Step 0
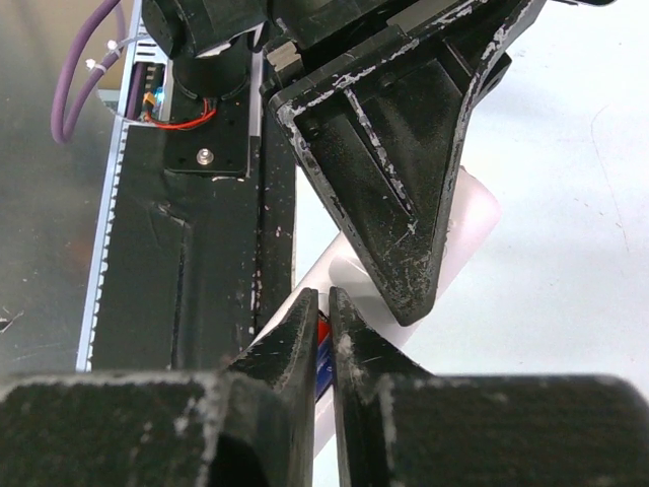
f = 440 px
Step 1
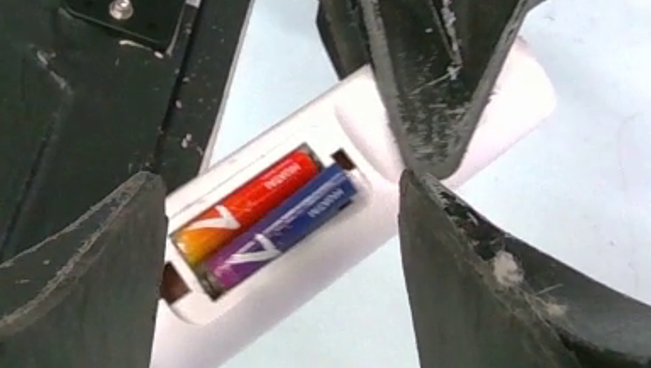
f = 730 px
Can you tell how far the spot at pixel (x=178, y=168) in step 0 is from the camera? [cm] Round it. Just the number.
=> 37
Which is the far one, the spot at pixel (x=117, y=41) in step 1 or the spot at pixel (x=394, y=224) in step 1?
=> spot at pixel (x=117, y=41) in step 1
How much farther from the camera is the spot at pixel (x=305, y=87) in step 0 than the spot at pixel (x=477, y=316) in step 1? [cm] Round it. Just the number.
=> 5
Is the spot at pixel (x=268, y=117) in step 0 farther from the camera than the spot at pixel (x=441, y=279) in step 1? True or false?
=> true
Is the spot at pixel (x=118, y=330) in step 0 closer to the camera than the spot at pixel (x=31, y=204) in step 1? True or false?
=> true
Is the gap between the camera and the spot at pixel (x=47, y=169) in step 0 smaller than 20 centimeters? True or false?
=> false
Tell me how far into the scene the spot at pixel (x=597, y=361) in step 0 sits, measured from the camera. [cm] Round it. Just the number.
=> 36
